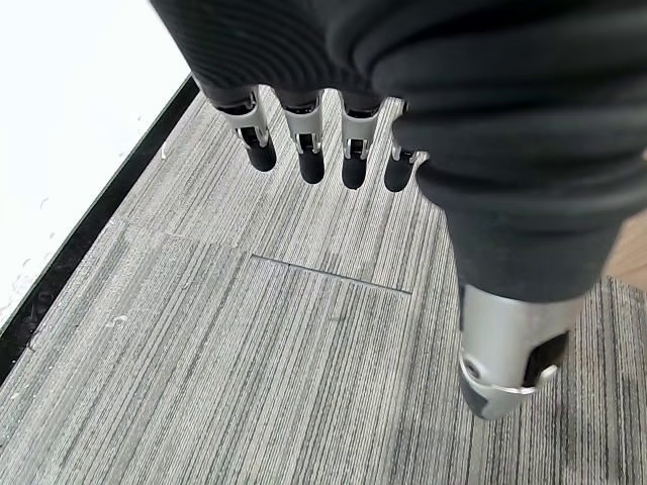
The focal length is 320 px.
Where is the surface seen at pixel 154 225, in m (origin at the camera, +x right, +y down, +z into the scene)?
(-0.254, -0.052, 0.455)

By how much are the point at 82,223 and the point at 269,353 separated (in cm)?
33.1

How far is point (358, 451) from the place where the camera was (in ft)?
1.091

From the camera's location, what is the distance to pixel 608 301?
0.384m

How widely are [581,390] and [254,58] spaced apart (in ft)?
1.438

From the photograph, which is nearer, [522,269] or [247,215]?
[522,269]

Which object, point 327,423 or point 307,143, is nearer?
point 307,143

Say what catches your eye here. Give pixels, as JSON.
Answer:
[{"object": "grey carpet", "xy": [201, 353]}]

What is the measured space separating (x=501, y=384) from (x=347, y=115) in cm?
11.2

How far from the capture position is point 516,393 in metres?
0.065

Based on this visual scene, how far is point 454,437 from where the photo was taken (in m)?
0.332

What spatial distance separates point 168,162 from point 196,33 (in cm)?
50.4

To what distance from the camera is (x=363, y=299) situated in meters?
0.395

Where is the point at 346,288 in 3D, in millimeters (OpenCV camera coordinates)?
(20, 34, 402)

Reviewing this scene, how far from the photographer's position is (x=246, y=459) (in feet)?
1.107

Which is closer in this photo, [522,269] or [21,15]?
[522,269]

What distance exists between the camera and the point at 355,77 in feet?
0.224

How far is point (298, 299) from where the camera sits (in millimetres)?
400
